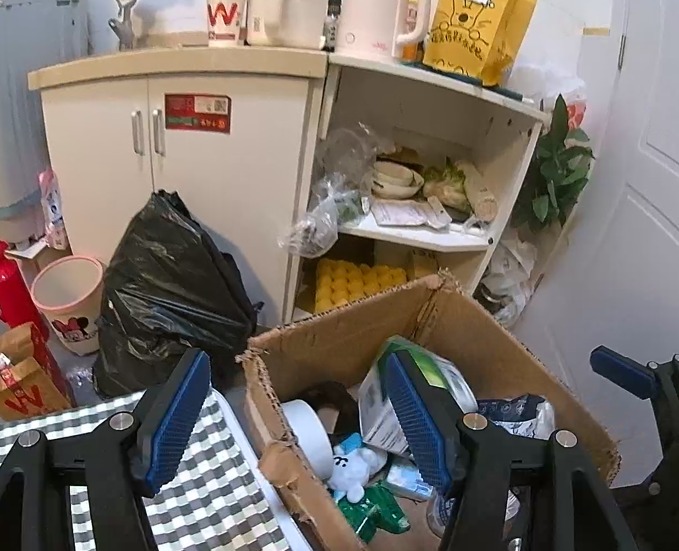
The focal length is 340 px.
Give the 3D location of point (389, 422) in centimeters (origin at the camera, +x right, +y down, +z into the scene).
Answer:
(4.6, 12.9, 27.8)

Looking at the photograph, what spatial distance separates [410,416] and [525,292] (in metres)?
1.116

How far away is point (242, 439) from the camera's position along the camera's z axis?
260 mm

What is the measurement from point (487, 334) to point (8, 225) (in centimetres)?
114.1

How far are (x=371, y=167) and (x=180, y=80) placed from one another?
0.477m

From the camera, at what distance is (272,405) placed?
20.3 centimetres

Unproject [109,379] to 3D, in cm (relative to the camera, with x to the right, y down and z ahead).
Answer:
(-54.3, 25.8, 65.2)

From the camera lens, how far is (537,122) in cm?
60.5

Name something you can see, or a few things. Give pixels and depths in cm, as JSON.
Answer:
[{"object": "green-and-white carton", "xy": [379, 408], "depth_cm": 28.3}, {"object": "checked cloth", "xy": [200, 524], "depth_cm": 19.8}, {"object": "small white plush toy", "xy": [354, 469], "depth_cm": 27.0}, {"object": "green packet", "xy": [373, 516], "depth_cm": 25.1}, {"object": "cardboard box", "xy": [343, 337], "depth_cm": 30.4}]

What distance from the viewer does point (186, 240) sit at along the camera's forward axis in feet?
2.049

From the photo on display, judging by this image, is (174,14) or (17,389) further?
(174,14)

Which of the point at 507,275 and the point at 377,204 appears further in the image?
the point at 507,275

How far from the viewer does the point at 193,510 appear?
20.7 cm

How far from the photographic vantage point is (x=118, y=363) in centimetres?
65.2

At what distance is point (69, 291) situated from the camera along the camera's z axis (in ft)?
2.468

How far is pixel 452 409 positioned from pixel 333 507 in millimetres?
117

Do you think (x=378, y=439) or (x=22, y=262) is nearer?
(x=378, y=439)

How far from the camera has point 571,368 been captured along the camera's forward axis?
78.5cm
